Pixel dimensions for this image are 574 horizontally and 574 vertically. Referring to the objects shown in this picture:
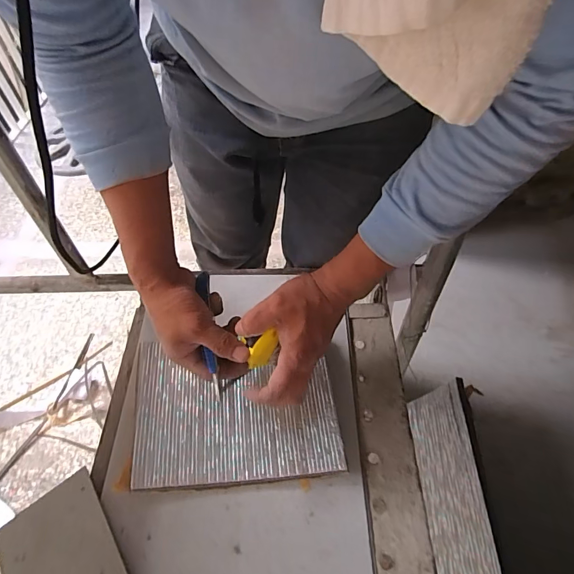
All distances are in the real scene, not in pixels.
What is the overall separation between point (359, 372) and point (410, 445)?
0.107 m

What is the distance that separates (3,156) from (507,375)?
1155 mm

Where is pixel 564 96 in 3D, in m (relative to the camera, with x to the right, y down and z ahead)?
(0.180, -0.125, 0.260)

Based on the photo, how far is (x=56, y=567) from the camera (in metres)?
0.405

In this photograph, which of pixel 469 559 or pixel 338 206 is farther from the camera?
pixel 469 559

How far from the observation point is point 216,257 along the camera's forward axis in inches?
27.32

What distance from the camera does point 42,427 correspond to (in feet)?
3.171

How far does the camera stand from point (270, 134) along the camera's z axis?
17.05 inches

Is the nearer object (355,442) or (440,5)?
(440,5)

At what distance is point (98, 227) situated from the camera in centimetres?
139.6

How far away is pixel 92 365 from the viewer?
3.464 feet

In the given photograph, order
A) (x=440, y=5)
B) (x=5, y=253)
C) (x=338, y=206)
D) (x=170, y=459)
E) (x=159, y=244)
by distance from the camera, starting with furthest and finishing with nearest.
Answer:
(x=5, y=253), (x=338, y=206), (x=170, y=459), (x=159, y=244), (x=440, y=5)

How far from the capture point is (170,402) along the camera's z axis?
0.493 m

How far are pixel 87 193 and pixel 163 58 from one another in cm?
124.1

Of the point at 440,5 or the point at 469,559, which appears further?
the point at 469,559

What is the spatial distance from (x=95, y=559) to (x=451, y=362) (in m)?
0.892

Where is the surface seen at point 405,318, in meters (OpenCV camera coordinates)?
(0.220, 0.057, 0.746)

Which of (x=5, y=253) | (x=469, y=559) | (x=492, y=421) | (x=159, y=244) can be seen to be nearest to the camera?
(x=159, y=244)

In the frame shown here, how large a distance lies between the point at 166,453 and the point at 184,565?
0.372ft

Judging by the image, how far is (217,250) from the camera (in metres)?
0.671

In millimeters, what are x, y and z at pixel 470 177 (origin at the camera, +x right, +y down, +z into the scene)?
(142, -87, 310)

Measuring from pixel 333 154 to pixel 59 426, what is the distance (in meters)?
0.979

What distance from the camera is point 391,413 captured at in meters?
0.513
